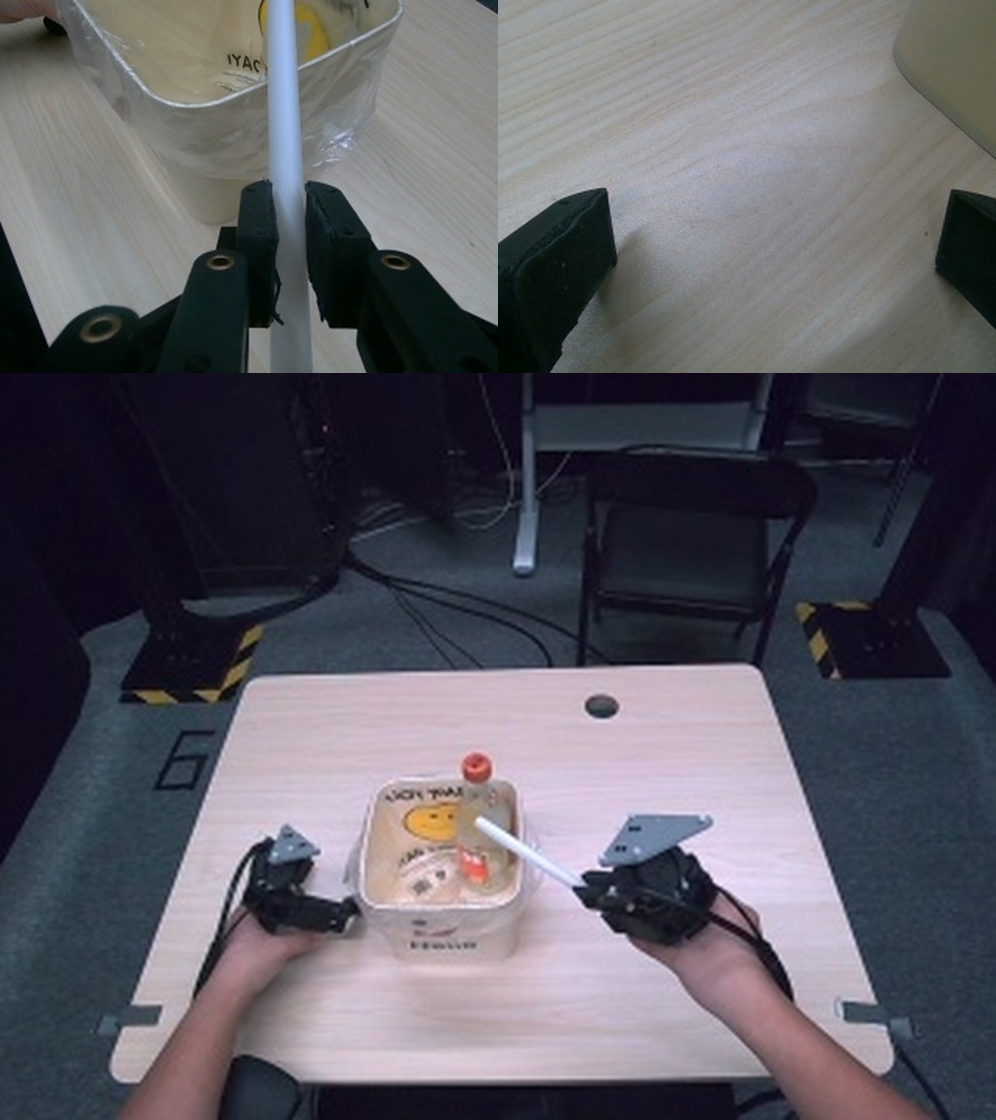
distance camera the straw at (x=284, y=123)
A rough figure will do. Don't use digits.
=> eleven centimetres
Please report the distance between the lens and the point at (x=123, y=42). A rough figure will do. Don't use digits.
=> twenty-five centimetres
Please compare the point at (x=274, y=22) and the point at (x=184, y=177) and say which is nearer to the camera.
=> the point at (x=274, y=22)
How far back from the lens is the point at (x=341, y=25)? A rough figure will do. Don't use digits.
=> twenty-three centimetres
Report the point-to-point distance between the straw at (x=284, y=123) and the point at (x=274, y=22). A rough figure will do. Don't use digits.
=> five centimetres
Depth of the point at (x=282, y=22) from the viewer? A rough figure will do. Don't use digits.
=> fourteen centimetres
